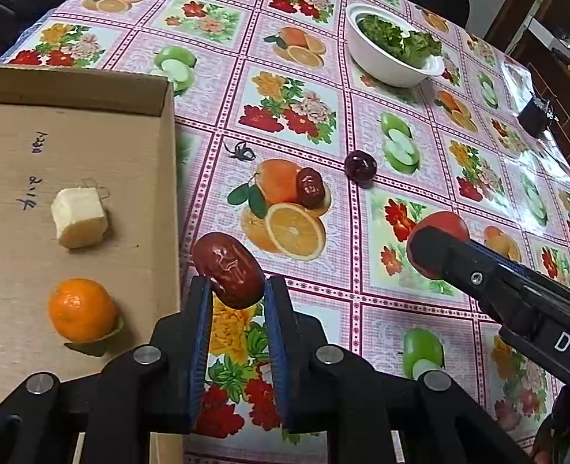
(1) distance from camera to the spot at x=365, y=374, in cm?
Solution: About 7.7 cm
(2) distance from camera to the spot at x=464, y=70, in cm?
Solution: About 52.2 cm
(3) distance from camera to the spot at x=273, y=36, in cm?
Solution: About 39.2 cm
(4) distance from camera to the spot at x=365, y=416, in cm?
Solution: About 6.6 cm
